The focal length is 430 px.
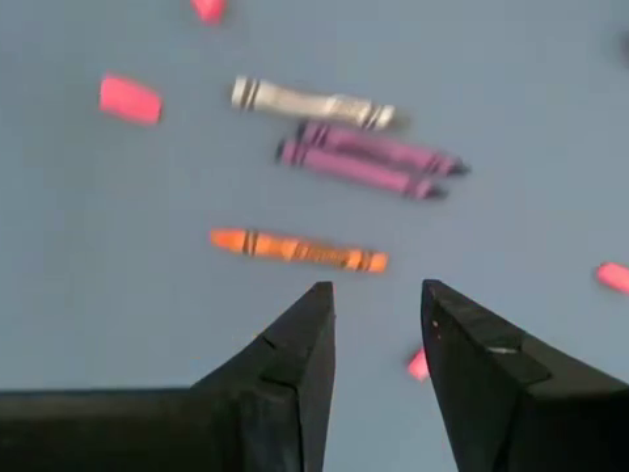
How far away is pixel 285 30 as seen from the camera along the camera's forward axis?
0.671 ft

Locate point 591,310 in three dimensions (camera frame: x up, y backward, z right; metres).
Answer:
(-0.044, -0.246, 0.166)

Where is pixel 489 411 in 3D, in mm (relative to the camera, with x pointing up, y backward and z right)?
(-28, -67, 28)

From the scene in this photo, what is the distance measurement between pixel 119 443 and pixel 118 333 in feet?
0.681

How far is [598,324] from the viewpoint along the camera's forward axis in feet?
0.815

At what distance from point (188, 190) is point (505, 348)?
0.178 m

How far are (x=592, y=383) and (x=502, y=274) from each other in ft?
0.630

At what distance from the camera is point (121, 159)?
0.209 meters

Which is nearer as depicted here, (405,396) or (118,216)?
(118,216)

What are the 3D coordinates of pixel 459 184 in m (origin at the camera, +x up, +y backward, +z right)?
(0.028, -0.225, 0.078)

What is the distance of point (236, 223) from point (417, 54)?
4.90 inches

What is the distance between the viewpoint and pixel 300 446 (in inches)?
2.49

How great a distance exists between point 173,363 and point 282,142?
129mm

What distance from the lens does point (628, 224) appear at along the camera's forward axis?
238mm

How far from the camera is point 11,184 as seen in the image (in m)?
0.207

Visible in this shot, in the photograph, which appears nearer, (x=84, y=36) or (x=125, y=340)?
(x=84, y=36)

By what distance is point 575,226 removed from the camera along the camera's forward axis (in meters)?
0.236

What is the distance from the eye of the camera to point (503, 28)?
0.697 ft

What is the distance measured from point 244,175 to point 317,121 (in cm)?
4.5

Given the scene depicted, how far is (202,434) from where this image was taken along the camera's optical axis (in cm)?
3.6

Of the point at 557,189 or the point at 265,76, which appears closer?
the point at 265,76
